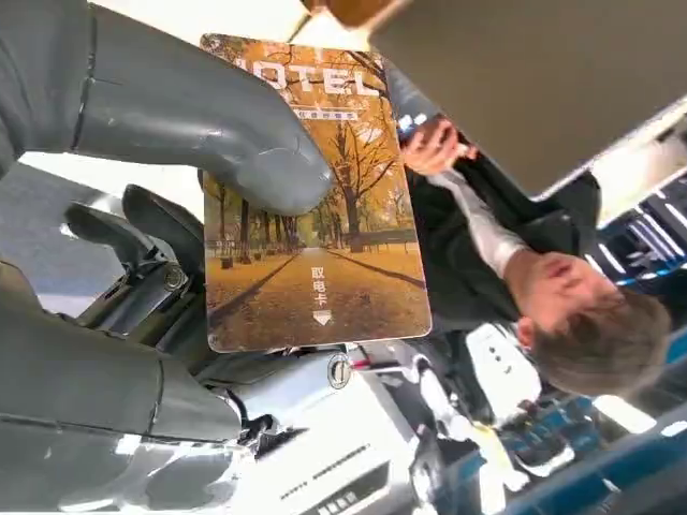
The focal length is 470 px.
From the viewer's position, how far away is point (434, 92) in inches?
15.27

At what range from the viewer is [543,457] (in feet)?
6.364

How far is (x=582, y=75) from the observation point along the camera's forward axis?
0.340 metres

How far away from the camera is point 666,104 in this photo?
1.009ft

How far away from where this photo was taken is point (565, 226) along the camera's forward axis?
875 millimetres

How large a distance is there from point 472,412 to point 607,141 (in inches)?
71.31

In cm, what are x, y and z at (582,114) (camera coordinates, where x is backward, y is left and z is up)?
(-32.8, -16.2, 9.8)

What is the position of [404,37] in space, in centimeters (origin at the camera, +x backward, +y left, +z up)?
(-42.5, -5.4, 20.0)

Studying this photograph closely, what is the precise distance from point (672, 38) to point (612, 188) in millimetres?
2525

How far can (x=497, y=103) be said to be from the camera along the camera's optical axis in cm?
35.9

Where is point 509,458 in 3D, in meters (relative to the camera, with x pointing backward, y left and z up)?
(-1.963, -0.684, -0.837)

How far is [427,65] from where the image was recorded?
0.402 metres

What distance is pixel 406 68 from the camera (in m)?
0.411

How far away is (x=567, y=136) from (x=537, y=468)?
1.970m

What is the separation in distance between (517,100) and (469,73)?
5.1 cm

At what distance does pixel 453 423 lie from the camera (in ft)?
6.432
